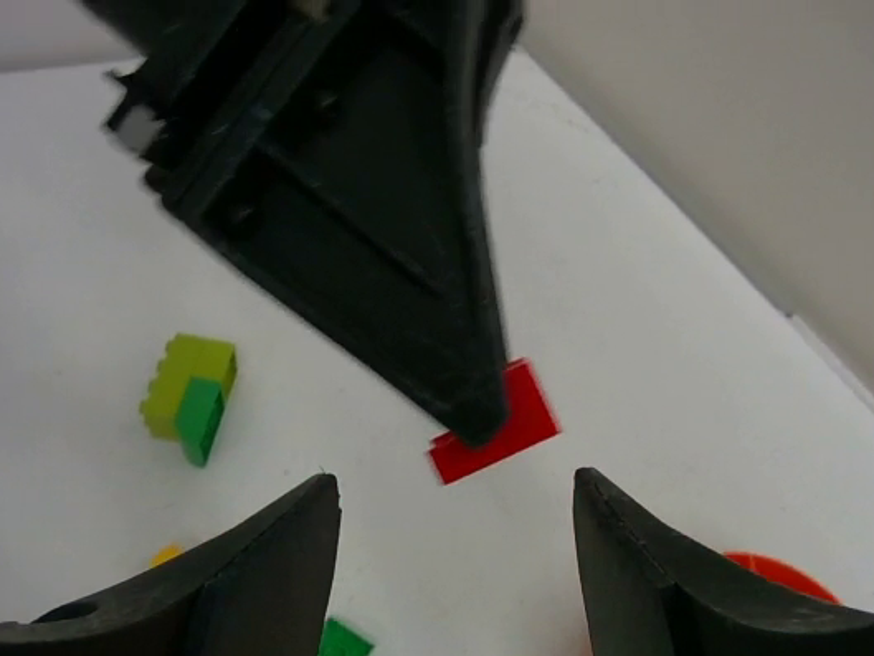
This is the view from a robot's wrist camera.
First claim: the green brick near (199,417) is nearer the camera than the small red lego near (532,425). Second claim: the small red lego near (532,425) is nearer the camera than the green brick near (199,417). Which is false, the second claim or the first claim?
the first claim

If the image were flipped so that up becomes down, which side of the green brick near (199,417) would the small red lego near (532,425) be on, right or left?
right

Taking x to grow rightward, would the offset dx = x_centre - x_object for the green brick near (199,417) be negative or positive?
positive

